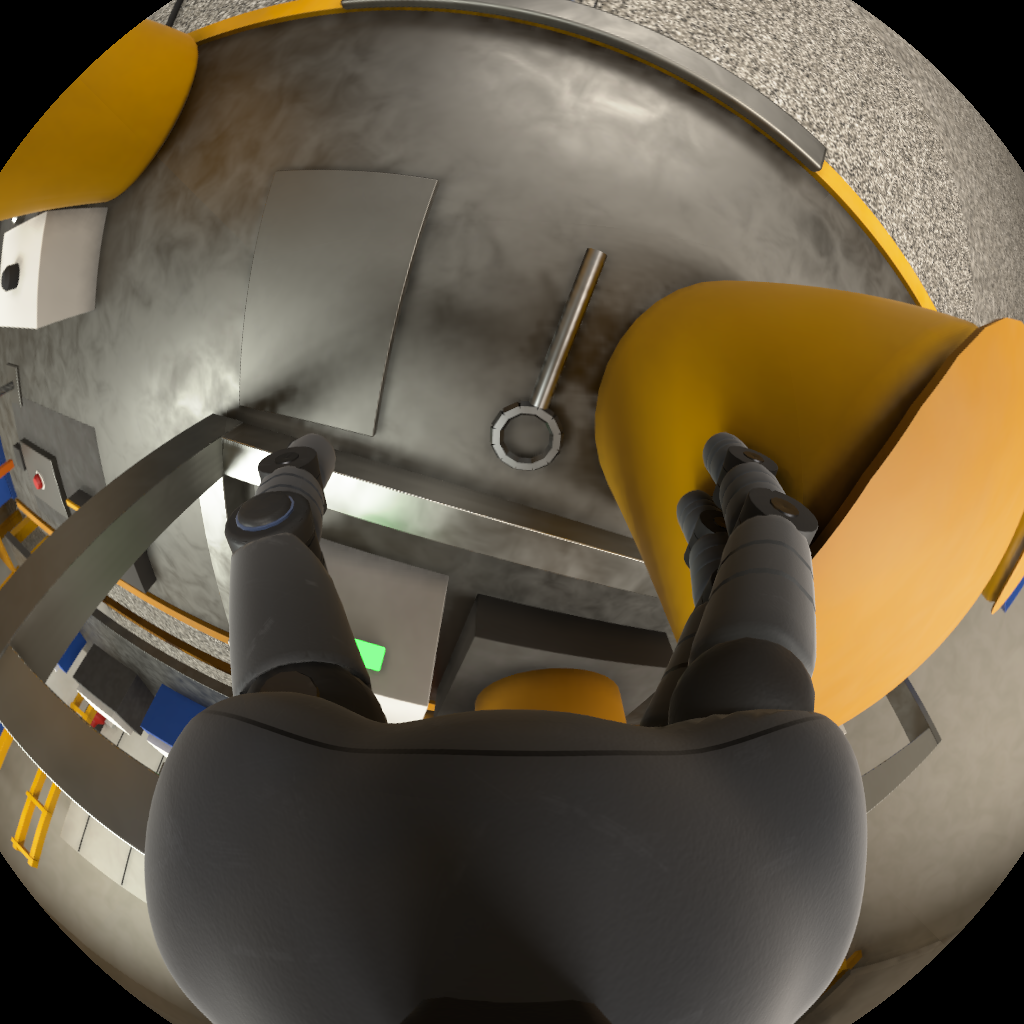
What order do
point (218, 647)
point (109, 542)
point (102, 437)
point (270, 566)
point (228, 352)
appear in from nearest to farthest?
1. point (270, 566)
2. point (109, 542)
3. point (228, 352)
4. point (102, 437)
5. point (218, 647)

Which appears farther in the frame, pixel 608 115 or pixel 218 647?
pixel 218 647

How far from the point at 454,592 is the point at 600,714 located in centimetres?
28.7

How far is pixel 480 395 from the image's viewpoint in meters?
0.398

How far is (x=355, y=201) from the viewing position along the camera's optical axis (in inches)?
10.29

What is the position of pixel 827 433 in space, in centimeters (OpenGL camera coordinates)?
(11.9, 3.0, -10.2)

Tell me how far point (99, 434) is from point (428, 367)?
69.9 cm

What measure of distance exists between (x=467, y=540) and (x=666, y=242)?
415mm

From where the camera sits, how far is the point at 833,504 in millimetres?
99

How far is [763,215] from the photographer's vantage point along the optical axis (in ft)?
0.860

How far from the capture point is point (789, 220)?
0.847ft

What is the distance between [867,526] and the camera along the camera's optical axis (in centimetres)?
8.1

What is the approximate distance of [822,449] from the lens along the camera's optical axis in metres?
0.102

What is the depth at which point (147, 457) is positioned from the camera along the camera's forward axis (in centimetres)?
27.0

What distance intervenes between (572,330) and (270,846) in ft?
1.297

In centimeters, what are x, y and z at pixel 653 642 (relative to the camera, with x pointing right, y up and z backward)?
(24.8, -22.9, -58.9)

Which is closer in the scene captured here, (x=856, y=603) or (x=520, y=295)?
(x=856, y=603)

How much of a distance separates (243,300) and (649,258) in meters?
0.471

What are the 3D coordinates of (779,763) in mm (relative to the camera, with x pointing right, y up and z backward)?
(29, -27, -26)

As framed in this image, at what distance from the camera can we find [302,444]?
132 millimetres

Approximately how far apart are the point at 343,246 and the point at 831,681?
0.531 meters

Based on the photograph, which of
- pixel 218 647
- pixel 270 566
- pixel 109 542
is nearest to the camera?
pixel 270 566

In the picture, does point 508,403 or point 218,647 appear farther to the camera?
point 218,647
